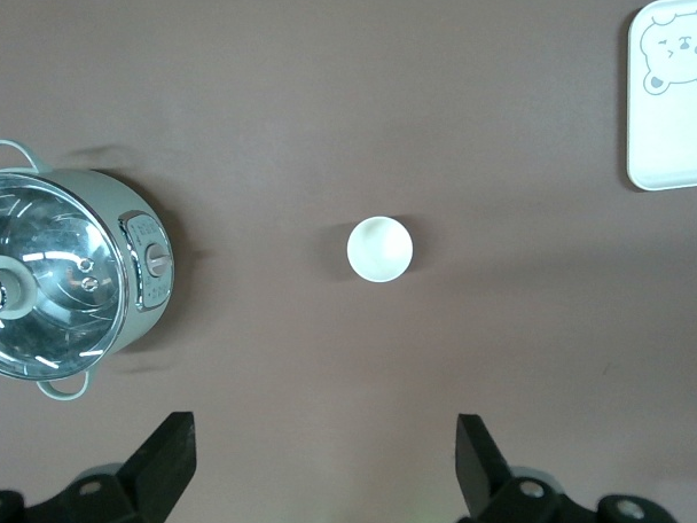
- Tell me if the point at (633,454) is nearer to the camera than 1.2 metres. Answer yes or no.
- Yes
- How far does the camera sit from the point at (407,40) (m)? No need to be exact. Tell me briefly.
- 0.55 metres or so.
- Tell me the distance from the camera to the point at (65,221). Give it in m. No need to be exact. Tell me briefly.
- About 0.48 metres.
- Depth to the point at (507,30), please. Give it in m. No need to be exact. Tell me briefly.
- 0.54 metres from the camera.
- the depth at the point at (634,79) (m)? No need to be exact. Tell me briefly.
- About 0.54 metres.
